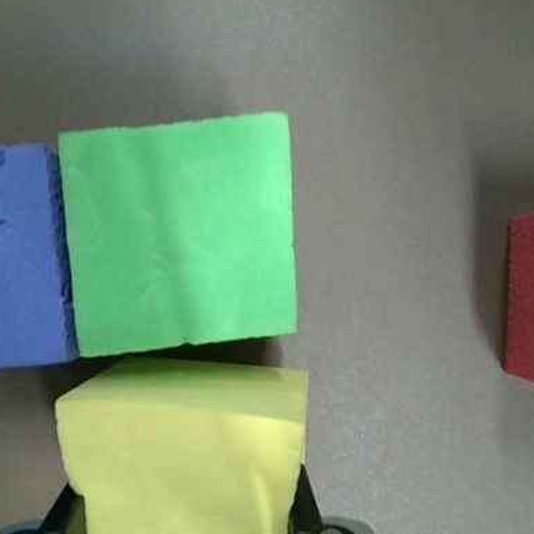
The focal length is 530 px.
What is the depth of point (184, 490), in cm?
13.5
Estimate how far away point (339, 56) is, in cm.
19.9
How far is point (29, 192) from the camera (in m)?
0.141
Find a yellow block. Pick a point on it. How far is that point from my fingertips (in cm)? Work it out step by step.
Where the fingertips would meet: pixel (190, 486), depth ≈ 16.4 cm
Yellow block: pixel (184, 452), depth ≈ 13.4 cm
Ahead = object depth − fingertip depth = 13.4 − 16.4 = -3.0 cm
Right of the fingertips ≈ 0.1 cm
Down from the fingertips ≈ -1.9 cm
Total distance = √(ahead² + right² + down²) = √((-3.0)² + 0.1² + (-1.9)²) = 3.6 cm
